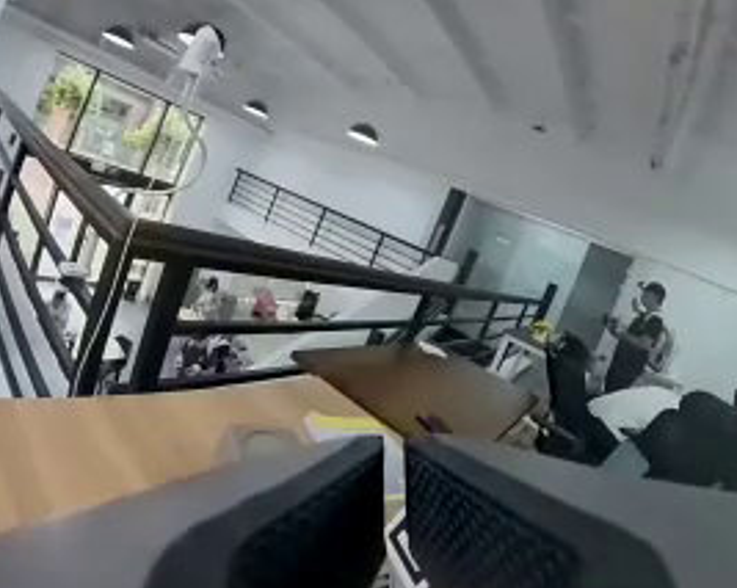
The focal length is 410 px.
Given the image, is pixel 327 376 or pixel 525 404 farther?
pixel 525 404

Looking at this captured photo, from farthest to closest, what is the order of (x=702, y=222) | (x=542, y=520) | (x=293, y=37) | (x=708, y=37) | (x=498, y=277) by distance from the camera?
(x=498, y=277) > (x=293, y=37) > (x=702, y=222) > (x=708, y=37) > (x=542, y=520)

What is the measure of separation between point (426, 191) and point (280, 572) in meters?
6.327

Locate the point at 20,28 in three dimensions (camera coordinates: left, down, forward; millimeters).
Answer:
(4978, -3470, 4169)

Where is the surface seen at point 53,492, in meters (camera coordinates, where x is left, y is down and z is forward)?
(0.385, 0.257, 0.440)

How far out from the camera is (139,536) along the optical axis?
0.065m

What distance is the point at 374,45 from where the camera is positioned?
454.8 centimetres

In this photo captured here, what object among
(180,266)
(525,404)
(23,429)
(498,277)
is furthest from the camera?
(498,277)

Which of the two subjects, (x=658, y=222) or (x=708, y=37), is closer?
(x=708, y=37)

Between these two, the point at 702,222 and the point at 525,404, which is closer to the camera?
the point at 525,404

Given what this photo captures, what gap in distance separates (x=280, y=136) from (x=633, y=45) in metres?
5.431

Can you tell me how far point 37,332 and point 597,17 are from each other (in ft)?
13.316

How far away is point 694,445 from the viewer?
1384mm

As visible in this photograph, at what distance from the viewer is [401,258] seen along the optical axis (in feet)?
20.938

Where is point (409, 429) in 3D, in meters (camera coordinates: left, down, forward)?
(-0.105, 0.354, 1.078)

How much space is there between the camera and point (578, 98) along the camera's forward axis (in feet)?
13.105

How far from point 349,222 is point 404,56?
269.4 cm

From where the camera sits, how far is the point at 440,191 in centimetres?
607.0

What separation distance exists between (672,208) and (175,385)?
5.765 meters

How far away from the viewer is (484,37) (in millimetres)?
3748

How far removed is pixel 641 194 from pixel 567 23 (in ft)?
9.201

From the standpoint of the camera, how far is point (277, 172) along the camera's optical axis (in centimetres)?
669.5

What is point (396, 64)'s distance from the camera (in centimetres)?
498.5
